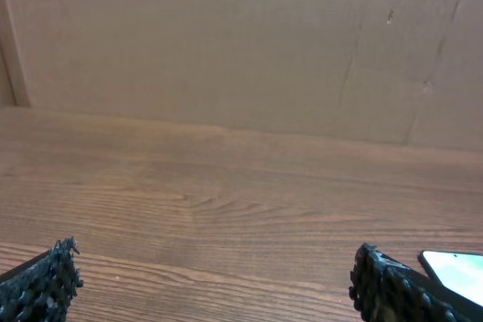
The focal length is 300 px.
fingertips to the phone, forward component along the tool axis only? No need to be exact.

About 0.15 m.

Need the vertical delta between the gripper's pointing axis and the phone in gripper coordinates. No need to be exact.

0.17 m down.

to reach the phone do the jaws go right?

Yes.

